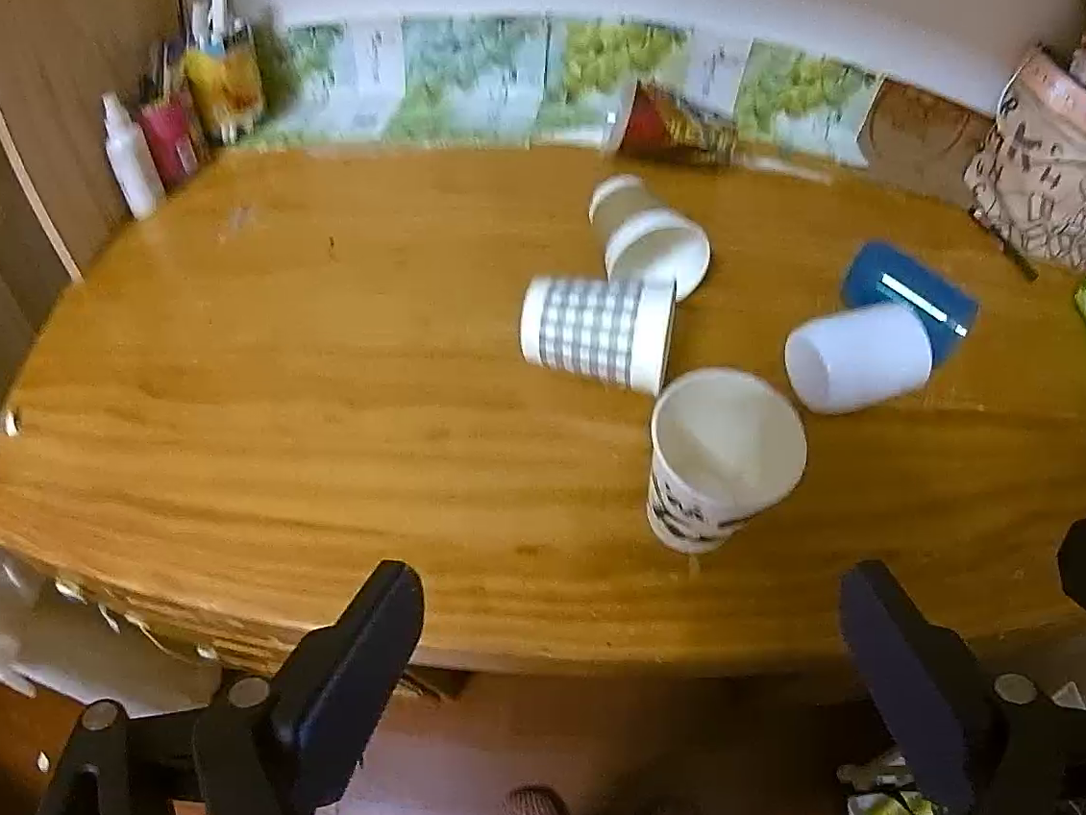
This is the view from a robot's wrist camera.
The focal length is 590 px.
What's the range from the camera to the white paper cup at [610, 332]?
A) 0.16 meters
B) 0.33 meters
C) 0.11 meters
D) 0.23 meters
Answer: B
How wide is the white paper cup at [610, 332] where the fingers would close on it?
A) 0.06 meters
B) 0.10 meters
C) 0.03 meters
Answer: A
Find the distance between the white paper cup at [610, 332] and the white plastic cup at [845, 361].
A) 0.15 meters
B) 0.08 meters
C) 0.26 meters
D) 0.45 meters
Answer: A
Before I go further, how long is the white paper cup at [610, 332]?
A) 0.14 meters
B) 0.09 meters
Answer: B
